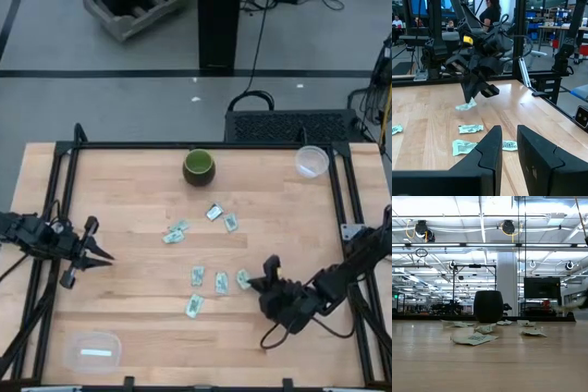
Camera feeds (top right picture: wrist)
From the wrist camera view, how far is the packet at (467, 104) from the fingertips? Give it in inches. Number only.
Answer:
16.6
